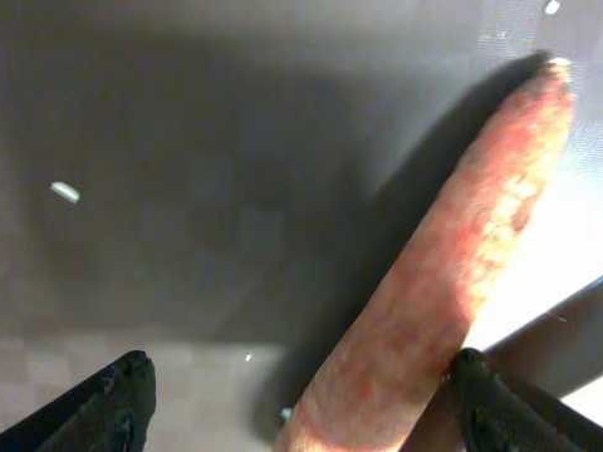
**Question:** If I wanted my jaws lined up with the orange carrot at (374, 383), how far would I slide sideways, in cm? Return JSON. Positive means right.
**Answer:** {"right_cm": 1.8}

